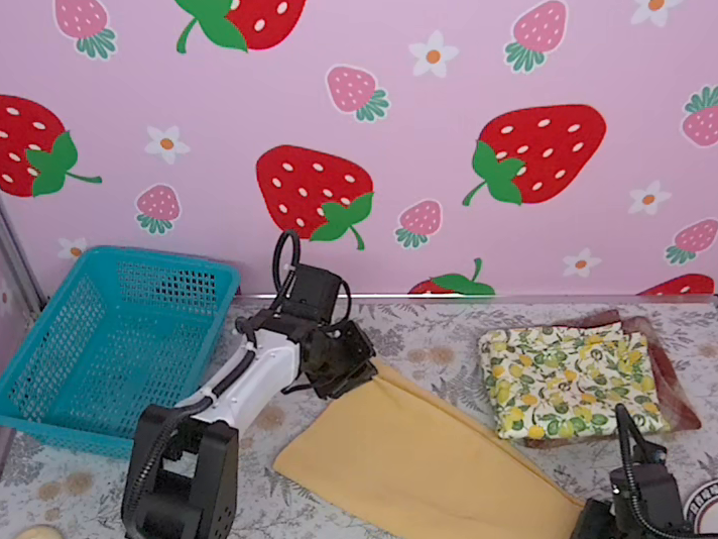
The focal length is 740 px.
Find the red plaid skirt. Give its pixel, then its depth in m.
(678, 412), 1.074 m
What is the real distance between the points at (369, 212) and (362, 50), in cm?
25.8
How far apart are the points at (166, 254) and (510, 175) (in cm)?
55.7
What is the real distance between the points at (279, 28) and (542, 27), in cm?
33.2
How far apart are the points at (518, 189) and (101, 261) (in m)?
0.660
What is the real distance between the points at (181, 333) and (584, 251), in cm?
67.4
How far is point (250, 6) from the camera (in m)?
0.911
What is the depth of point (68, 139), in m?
1.043
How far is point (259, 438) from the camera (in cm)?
107.3
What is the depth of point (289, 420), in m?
1.092
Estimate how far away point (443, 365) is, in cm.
116.2
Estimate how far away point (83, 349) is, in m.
1.155
